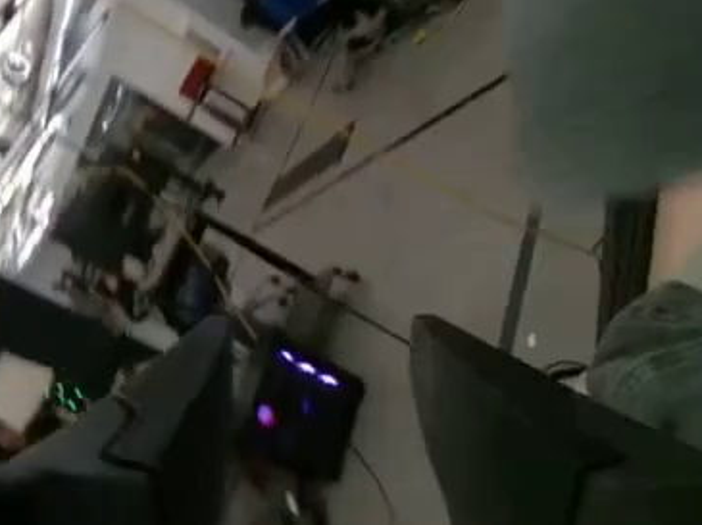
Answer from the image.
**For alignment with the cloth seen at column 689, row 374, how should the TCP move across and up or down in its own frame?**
8.8 inches to the right, 5.3 inches down

